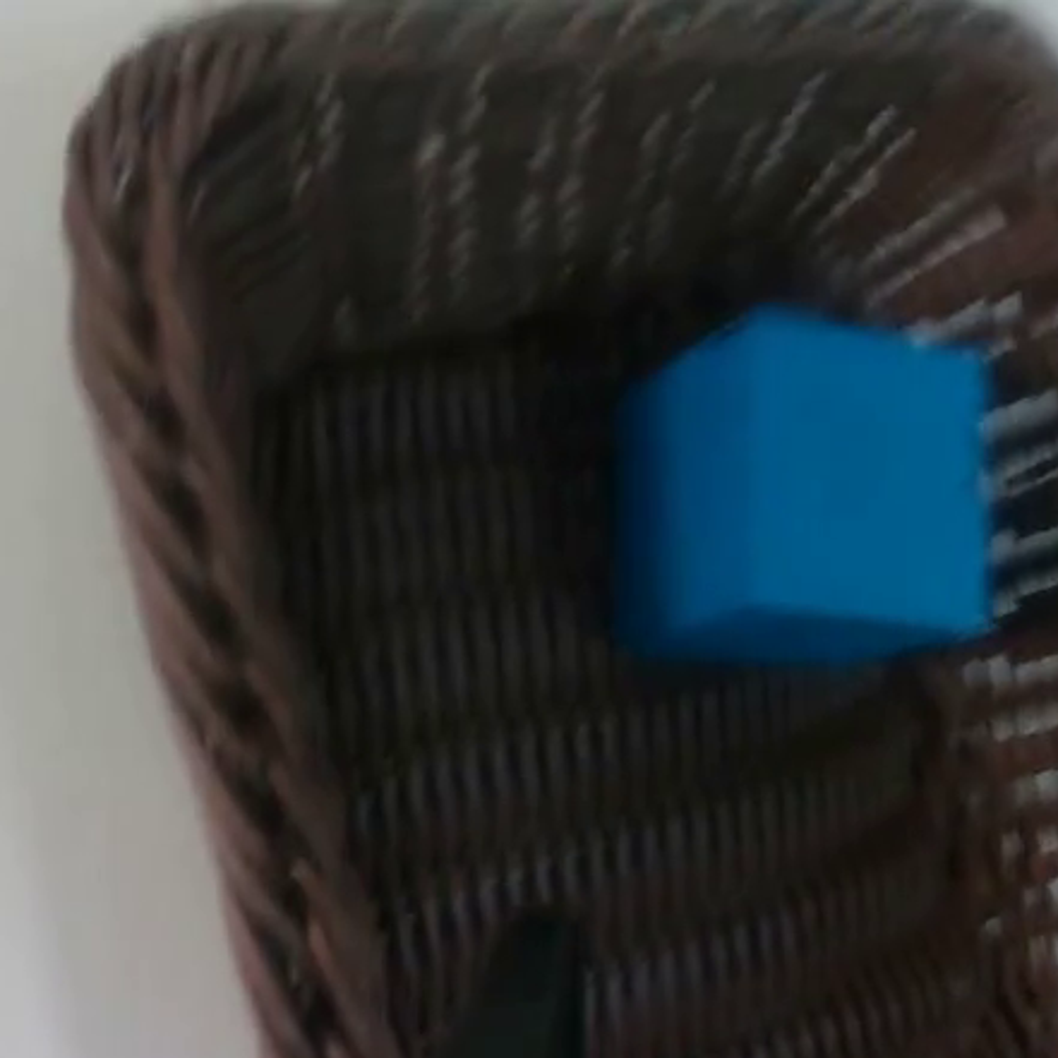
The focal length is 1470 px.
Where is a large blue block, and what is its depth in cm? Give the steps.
Pixel: (802, 488)
Edge pixels: (617, 485), (987, 485)
Apparent size = 987 - 617 = 370 px
Physical size ≈ 6.6 cm
Distance from the camera = focal length · physical size / apparent size = 1470 · 6.6 / 370 = 26.2 cm
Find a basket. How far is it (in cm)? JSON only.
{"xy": [181, 579], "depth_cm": 20.0}
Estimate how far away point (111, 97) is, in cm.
20.4
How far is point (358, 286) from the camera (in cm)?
26.3
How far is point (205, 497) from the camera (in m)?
0.20
